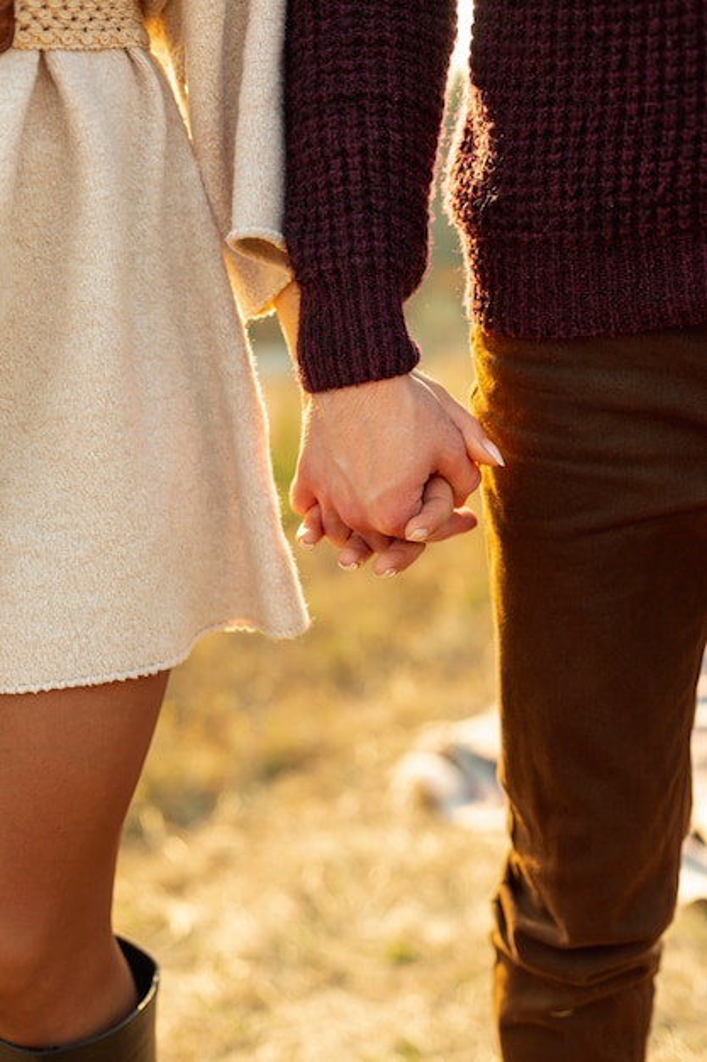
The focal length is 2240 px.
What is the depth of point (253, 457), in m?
1.661
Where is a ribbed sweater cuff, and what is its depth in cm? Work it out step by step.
Location: (353, 331)
Edges: (300, 375), (399, 292)
Size in the image = √((399 − 300)² + (375 − 292)²) = 129 px
Physical size ≈ 9.2 cm
Distance from the camera = focal length × physical size / size in the image = 2240 × 9.2 / 129 = 159.8 cm
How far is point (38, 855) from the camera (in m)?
1.571
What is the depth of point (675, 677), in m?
1.707
